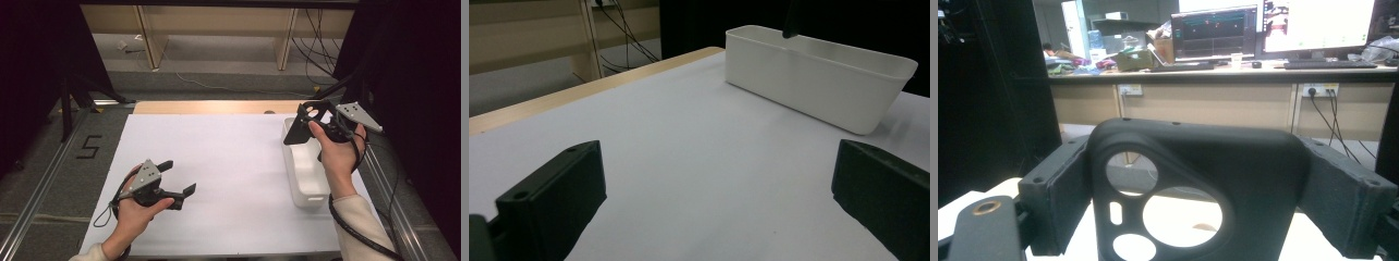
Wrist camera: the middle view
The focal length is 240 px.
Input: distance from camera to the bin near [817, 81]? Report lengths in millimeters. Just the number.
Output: 338
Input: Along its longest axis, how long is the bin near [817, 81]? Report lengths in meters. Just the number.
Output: 0.255
